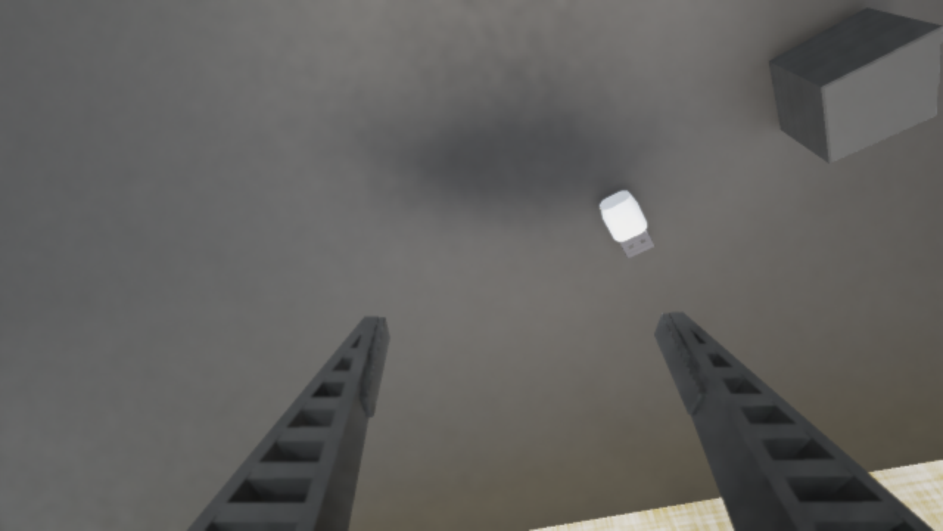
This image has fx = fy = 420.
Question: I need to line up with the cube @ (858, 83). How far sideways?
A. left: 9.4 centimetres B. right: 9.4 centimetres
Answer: B

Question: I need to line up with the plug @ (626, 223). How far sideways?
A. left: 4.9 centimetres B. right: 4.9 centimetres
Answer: B

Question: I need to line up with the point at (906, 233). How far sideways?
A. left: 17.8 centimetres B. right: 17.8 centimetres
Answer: B

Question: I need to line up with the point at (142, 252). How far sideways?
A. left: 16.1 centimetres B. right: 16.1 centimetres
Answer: A

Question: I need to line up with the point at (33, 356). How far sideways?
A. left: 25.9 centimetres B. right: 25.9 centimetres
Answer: A

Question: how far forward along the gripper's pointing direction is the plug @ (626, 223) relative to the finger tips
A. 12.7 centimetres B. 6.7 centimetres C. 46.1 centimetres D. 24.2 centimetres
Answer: B

